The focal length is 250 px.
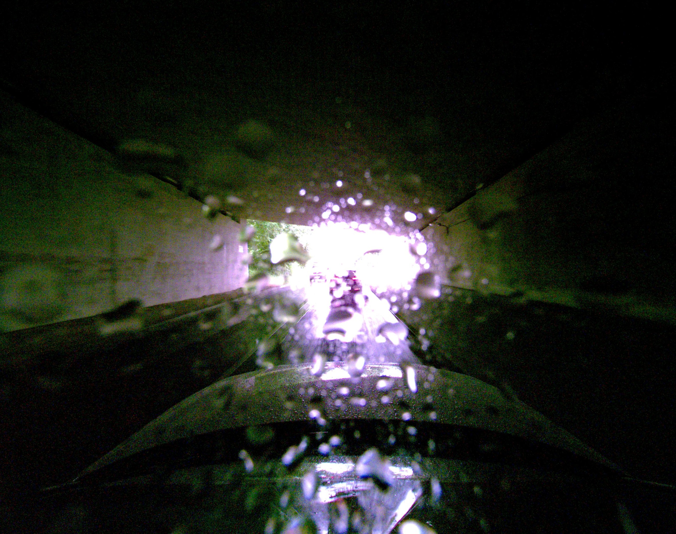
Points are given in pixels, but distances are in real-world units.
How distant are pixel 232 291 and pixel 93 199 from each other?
9102mm

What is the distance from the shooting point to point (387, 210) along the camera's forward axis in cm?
1657

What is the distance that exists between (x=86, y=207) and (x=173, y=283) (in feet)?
14.4

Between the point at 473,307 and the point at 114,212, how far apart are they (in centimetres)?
1194

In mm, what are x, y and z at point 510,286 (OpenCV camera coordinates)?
(6634, 819, 10019)

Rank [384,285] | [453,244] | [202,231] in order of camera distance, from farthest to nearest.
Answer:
[384,285]
[453,244]
[202,231]

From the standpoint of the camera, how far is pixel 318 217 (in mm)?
18381

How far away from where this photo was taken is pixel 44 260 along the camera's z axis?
627 cm

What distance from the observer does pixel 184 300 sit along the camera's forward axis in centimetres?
1144

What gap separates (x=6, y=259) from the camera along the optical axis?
559cm

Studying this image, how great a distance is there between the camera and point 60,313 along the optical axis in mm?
6594

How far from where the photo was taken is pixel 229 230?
1662 centimetres

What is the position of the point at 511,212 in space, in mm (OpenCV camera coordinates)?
(6555, -2043, 9852)

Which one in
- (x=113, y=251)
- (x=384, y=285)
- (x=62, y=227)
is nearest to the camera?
(x=62, y=227)

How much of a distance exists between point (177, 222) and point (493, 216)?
552 inches

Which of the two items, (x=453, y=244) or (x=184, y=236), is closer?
(x=184, y=236)

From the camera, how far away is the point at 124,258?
8.56 meters

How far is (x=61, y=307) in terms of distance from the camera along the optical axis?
662 centimetres

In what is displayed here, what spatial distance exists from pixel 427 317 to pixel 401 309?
1642 mm

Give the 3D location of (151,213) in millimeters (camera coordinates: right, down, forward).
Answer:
(-7463, -2017, 9898)

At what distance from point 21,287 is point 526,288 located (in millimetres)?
14375

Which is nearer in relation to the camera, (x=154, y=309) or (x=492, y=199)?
(x=154, y=309)

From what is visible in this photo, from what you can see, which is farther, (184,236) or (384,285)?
(384,285)
